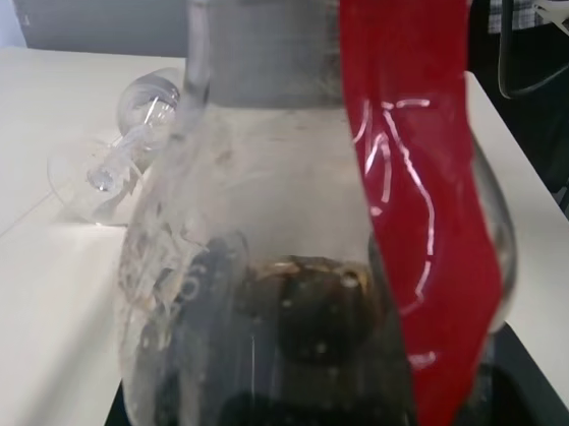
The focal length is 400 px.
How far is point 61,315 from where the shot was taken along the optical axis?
229 mm

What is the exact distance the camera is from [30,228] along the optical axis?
29.4 centimetres

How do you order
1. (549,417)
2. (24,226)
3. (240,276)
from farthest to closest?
1. (24,226)
2. (240,276)
3. (549,417)

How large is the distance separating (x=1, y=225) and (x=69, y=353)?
0.495 ft

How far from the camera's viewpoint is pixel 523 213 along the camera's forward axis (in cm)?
30.7

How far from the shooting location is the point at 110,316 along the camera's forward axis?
22.8 centimetres

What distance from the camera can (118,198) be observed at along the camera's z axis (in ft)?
1.031

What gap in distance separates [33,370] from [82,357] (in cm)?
2.4

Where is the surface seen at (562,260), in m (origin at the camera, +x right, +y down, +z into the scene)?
(0.184, 0.032, 0.268)

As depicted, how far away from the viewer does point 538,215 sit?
1.011 feet

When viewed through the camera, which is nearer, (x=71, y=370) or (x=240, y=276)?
(x=240, y=276)

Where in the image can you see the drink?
(294, 368)

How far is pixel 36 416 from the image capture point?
18.1 cm

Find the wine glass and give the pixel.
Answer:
[117,156]

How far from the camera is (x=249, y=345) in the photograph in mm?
68

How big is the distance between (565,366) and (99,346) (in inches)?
9.47

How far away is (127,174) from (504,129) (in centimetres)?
33.4

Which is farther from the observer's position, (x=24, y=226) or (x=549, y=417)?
(x=24, y=226)

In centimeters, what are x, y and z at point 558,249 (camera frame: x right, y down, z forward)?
(18.8, 2.5, 27.7)
